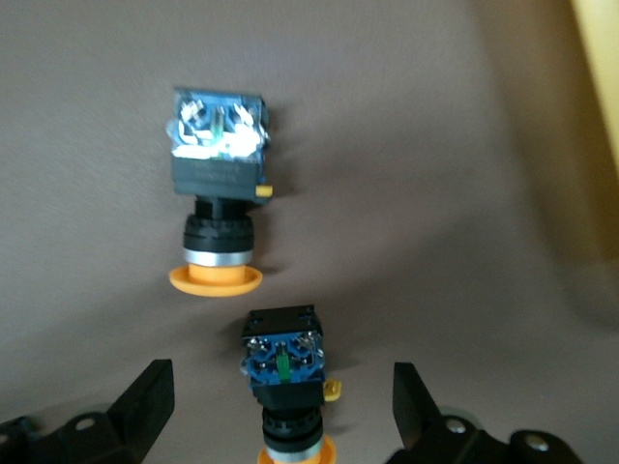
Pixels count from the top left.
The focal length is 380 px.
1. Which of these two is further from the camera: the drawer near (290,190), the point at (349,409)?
drawer not found
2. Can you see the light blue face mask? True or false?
false
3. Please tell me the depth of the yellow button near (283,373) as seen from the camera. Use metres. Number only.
0.157
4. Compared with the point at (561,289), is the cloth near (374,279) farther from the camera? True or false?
not found
